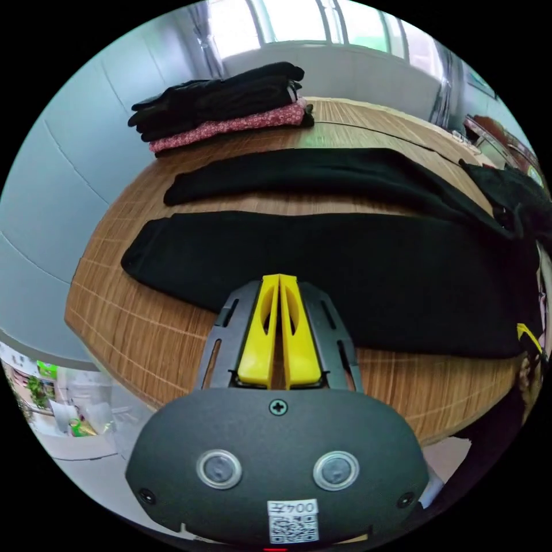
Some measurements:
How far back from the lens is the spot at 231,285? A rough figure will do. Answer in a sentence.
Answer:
In camera coordinates, the spot at 231,285 has a depth of 0.18m.
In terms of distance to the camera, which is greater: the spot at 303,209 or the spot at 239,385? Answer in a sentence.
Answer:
Of the spot at 303,209 and the spot at 239,385, the more distant from the viewpoint is the spot at 303,209.
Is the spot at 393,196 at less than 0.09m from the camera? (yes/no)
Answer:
No.
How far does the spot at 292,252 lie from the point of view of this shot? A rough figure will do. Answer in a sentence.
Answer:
The z-distance from the camera to the spot at 292,252 is 0.18m.
